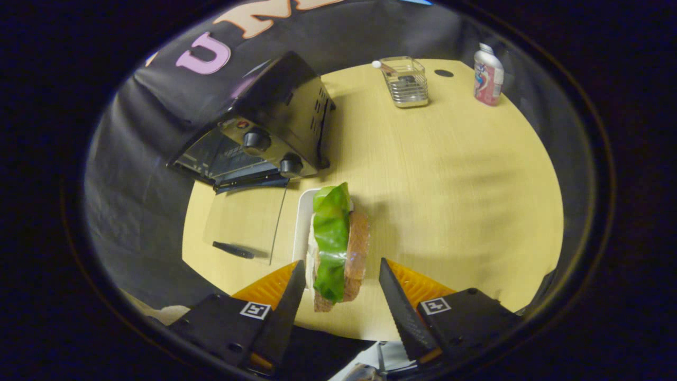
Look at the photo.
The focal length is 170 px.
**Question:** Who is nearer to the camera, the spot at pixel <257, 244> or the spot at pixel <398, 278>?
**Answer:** the spot at pixel <398, 278>

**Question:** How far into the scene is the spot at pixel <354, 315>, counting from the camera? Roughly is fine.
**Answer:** around 20 centimeters

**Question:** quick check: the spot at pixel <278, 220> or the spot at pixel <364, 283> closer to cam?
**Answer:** the spot at pixel <364, 283>

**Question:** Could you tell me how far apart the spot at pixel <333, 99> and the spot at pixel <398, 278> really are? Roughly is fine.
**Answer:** around 48 centimeters

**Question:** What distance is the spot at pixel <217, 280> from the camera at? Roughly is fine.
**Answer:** around 30 centimeters

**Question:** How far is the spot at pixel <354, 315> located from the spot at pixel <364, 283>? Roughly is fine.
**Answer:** around 6 centimeters

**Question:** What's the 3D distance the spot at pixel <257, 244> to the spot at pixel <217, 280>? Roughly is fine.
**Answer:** around 21 centimeters

